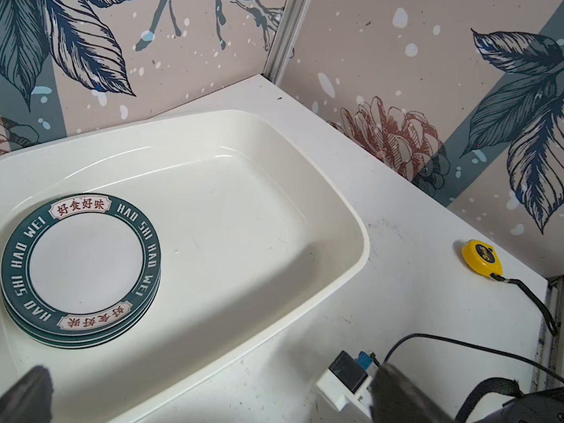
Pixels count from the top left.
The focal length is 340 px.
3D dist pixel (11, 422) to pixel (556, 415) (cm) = 34.9
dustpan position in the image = Can't see any dustpan.
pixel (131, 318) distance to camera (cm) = 36.5
